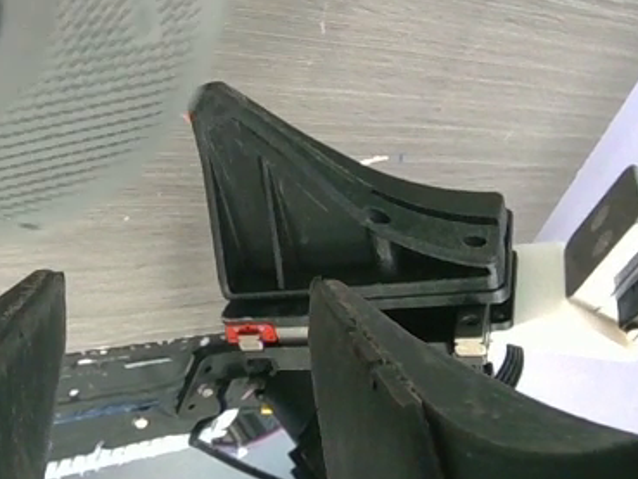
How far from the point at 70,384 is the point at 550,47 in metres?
0.423

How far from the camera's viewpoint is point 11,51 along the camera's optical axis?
0.230 metres

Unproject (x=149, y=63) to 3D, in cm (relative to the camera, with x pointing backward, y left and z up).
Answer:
(-25.6, 6.0, 6.2)

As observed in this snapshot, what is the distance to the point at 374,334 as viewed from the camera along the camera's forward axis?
109 mm

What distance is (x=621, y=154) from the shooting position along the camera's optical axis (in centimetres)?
72.7

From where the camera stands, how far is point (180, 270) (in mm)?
486

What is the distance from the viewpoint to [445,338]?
269 millimetres

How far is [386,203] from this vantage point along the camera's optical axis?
0.896 ft

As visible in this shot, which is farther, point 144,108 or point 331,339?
point 144,108

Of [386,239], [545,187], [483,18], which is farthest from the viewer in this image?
[545,187]

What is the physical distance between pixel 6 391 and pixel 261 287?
0.189 metres

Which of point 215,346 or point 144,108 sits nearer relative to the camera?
point 144,108

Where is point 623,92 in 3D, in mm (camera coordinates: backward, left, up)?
(-689, -259, 128)

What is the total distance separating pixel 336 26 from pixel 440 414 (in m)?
0.383

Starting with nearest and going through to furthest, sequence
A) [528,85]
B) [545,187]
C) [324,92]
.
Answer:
1. [324,92]
2. [528,85]
3. [545,187]

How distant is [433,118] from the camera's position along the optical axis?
21.52 inches

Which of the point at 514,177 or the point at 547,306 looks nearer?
the point at 547,306

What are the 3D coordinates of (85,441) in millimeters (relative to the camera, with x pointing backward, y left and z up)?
(-532, 170, -148)

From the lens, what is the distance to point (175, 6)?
248 mm

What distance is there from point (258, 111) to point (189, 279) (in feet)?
0.812

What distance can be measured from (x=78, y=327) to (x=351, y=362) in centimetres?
38.8

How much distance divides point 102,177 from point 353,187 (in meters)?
0.098

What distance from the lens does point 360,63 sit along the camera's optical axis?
0.465 meters
